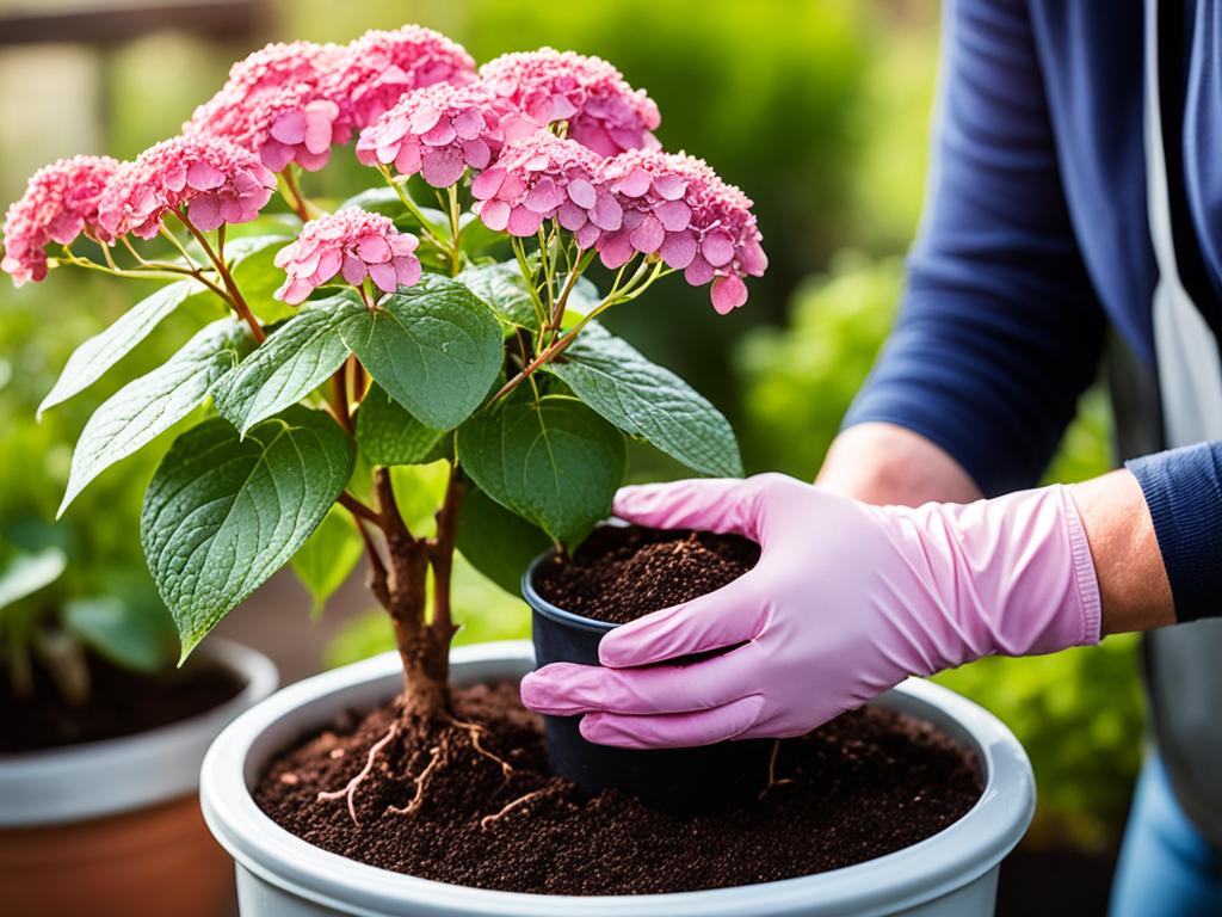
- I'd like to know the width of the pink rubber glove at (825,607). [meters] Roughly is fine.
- about 0.09 meters
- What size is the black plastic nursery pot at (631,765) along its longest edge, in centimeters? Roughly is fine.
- about 11 centimeters
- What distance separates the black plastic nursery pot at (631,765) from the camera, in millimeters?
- about 834 millimeters
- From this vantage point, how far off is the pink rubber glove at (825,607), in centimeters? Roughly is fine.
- about 83 centimeters
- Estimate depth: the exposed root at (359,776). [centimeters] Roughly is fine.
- about 86 centimeters
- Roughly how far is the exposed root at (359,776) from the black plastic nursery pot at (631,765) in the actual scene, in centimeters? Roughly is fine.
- about 12 centimeters
